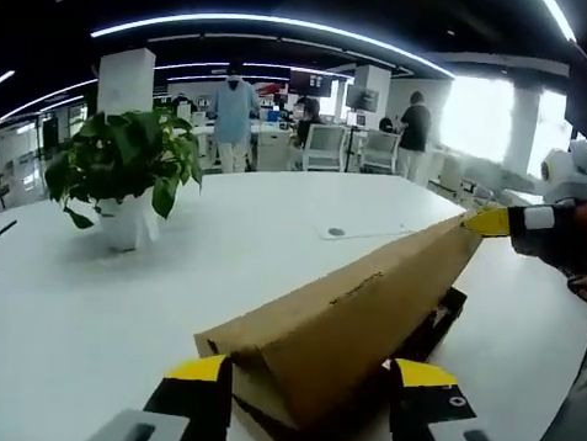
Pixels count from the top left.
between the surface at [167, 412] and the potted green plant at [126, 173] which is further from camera The potted green plant at [126, 173]
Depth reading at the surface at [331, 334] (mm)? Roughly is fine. 101 mm
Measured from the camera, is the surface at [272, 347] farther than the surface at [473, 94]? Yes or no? No
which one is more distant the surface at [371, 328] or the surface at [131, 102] The surface at [131, 102]
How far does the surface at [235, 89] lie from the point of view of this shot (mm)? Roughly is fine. 2408 mm
